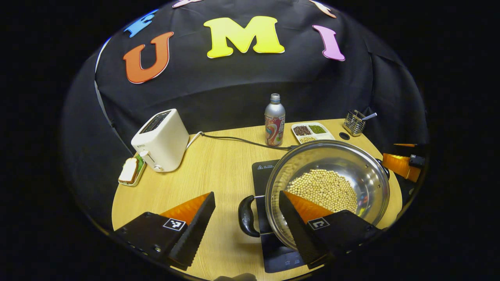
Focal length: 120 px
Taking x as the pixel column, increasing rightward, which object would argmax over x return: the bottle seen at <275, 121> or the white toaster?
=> the bottle
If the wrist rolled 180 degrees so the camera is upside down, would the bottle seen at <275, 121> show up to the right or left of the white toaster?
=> left
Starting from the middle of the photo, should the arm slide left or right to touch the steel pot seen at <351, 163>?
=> right
